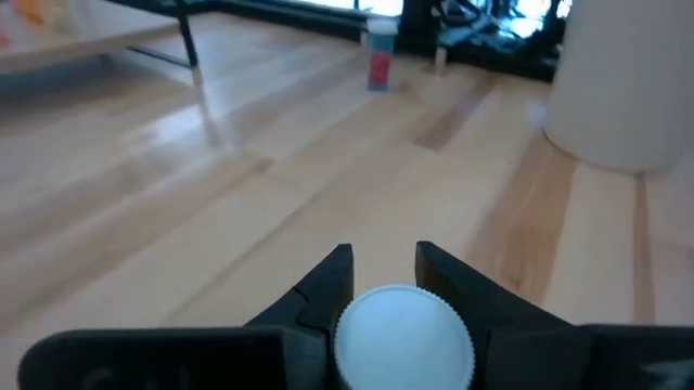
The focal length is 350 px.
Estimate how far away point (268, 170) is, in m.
0.236
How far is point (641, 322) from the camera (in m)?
0.154
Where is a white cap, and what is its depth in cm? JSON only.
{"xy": [403, 345], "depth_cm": 6.1}
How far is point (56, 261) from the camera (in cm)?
16.8
